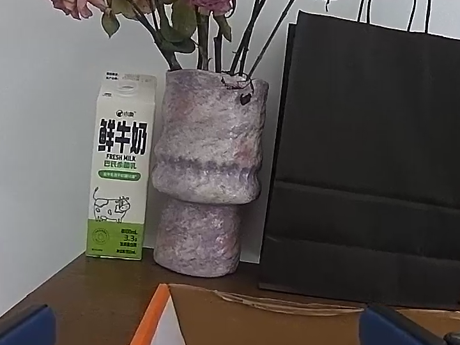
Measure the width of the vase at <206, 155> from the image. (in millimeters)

126 millimeters

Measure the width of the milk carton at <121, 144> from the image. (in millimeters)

70 millimeters

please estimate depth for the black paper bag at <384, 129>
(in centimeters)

52.1 centimeters

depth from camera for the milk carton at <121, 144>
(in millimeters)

574 millimeters

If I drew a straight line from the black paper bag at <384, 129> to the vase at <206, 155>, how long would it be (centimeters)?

20.7 centimeters

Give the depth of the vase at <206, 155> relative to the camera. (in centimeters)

53.3 centimeters

